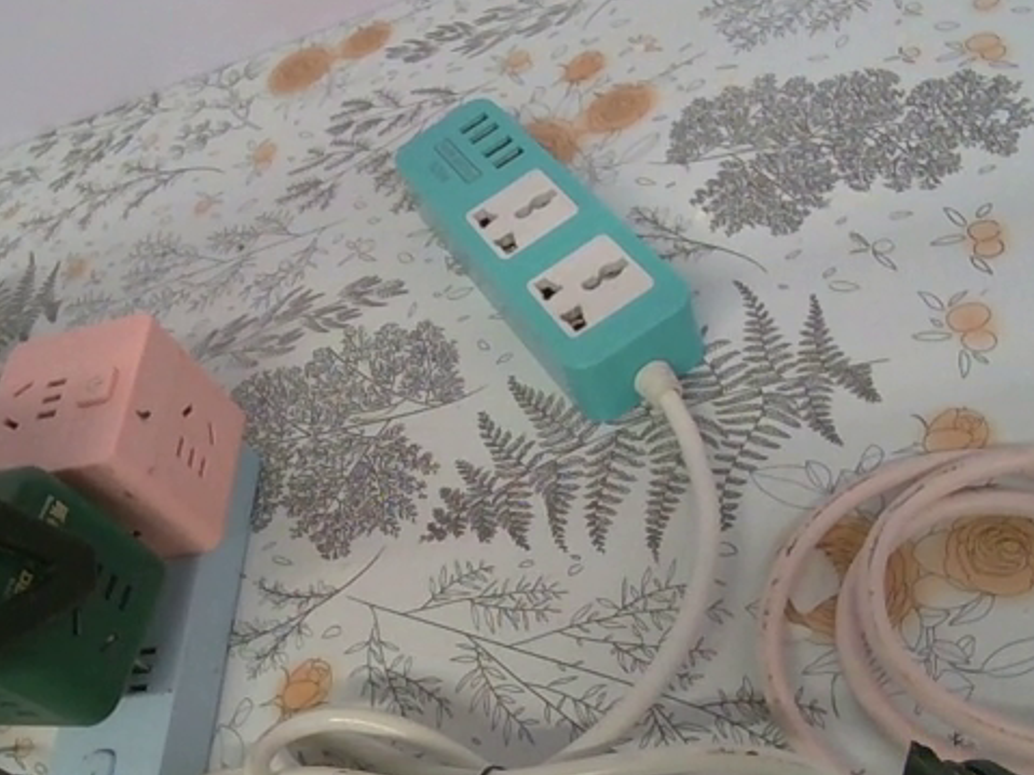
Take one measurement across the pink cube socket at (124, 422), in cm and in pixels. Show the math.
True span ≈ 8.3 cm
Endpoints: (3, 372), (238, 470)
Span in pixels = √((238 - 3)² + (470 - 372)²) = 255 px
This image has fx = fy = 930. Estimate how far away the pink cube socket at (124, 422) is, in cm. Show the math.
Distance = focal length × true span / span in pixels = 930 × 8.3 / 255 = 30.3 cm
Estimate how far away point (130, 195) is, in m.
0.507
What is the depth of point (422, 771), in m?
0.253
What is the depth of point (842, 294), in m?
0.315
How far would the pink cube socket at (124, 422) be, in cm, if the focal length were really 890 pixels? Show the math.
Distance = focal length × true span / span in pixels = 890 × 8.3 / 255 = 29.0 cm
